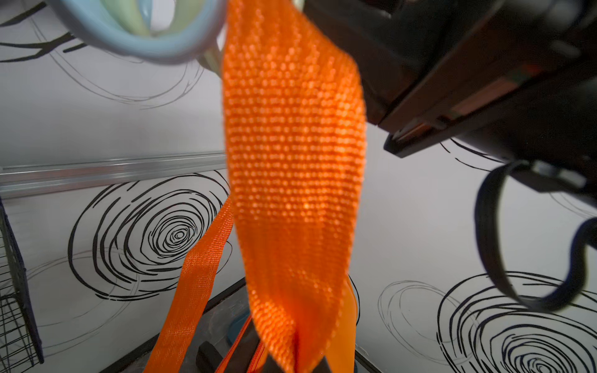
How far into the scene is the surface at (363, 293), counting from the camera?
It's about 586 mm away.
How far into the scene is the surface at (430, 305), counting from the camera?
It's about 484 mm away.
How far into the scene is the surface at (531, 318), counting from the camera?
It's about 383 mm away.
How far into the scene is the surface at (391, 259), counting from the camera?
It's about 522 mm away.
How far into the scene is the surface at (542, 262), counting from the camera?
It's about 364 mm away.
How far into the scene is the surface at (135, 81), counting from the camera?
It's about 311 mm away.
